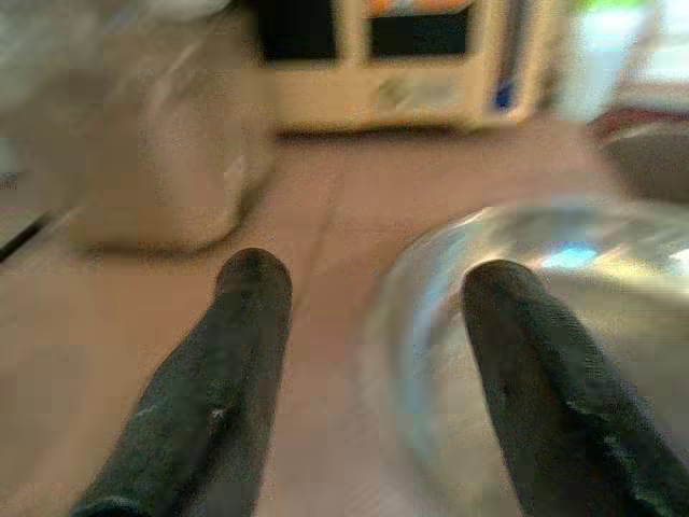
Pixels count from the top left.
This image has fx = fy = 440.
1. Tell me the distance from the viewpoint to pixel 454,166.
318 mm
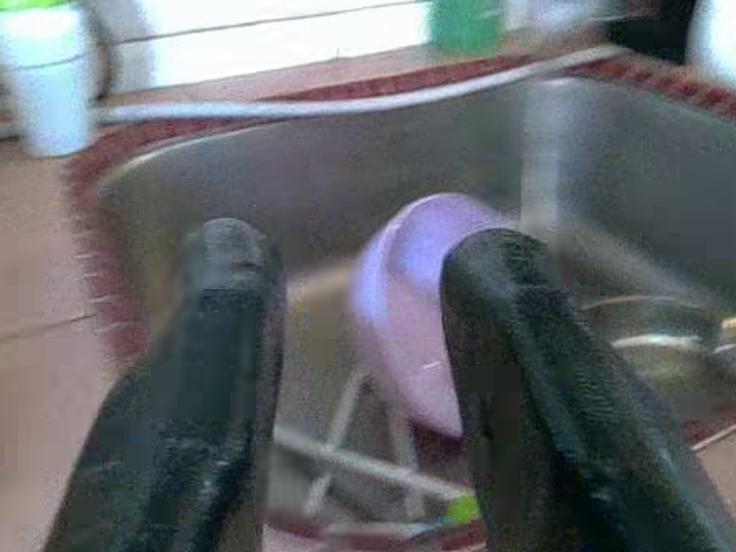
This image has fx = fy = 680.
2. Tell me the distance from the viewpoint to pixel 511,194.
566 mm
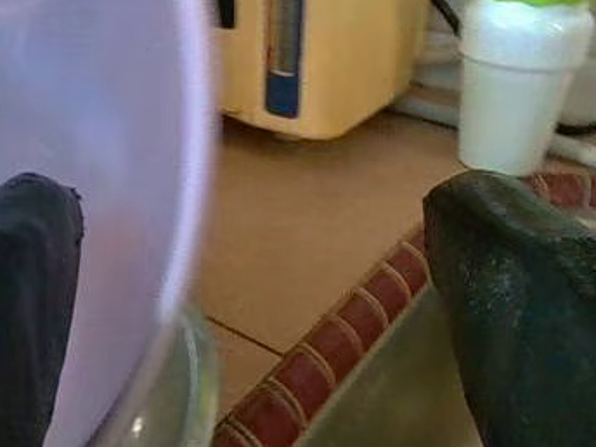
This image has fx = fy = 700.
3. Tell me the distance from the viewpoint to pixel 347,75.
311 mm
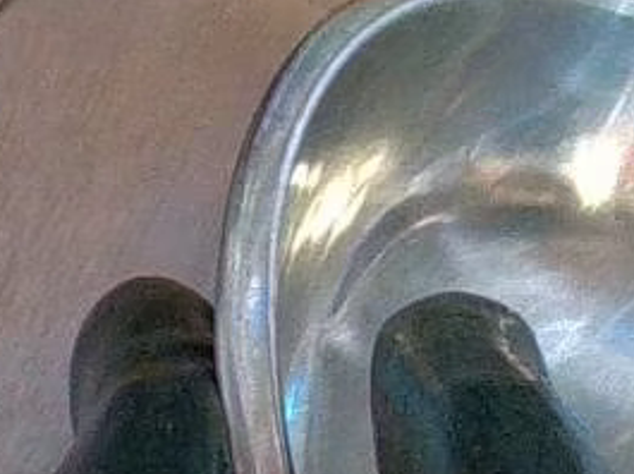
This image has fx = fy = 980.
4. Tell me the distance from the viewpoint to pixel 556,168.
182 mm
